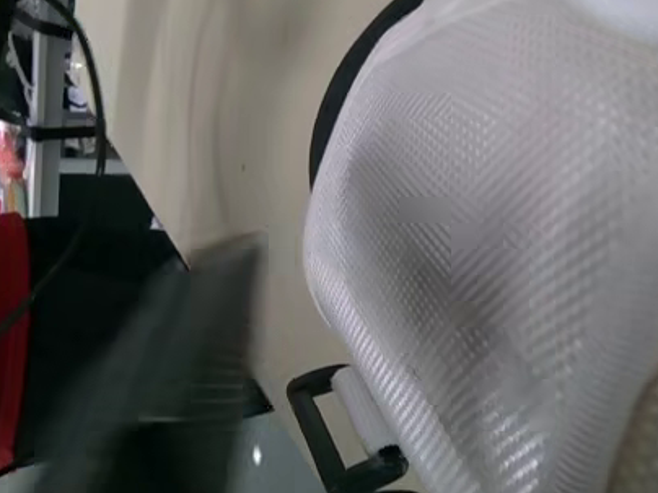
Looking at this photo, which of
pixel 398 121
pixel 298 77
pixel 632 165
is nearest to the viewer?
pixel 632 165

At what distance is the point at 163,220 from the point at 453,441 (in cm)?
28.9

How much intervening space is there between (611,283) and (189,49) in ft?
0.887

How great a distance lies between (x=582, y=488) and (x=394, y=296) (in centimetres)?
3.9

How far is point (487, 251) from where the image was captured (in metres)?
0.087

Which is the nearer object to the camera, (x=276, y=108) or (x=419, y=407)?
(x=419, y=407)

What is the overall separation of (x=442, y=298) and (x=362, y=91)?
4.9 cm

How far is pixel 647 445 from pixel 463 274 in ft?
0.102

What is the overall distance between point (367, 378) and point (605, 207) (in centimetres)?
4.6

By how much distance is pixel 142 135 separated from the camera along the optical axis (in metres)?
0.383

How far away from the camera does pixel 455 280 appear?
0.302 ft

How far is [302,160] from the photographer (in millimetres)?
216

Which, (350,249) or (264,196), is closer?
(350,249)

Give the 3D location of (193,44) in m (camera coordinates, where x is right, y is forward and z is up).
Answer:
(-0.065, 0.301, 0.097)

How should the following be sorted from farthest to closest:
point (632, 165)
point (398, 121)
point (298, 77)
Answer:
1. point (298, 77)
2. point (398, 121)
3. point (632, 165)

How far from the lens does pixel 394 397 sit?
0.316 feet

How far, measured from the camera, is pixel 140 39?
376 mm

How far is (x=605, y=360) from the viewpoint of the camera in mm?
75

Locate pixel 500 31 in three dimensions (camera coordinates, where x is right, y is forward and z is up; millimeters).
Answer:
(27, 95, 33)

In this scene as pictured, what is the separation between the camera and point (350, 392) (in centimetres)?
11.8

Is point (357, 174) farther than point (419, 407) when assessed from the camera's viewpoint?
Yes

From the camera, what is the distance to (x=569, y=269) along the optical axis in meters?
0.079

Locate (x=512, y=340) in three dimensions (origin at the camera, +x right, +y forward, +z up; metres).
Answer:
(0.024, 0.083, -0.012)
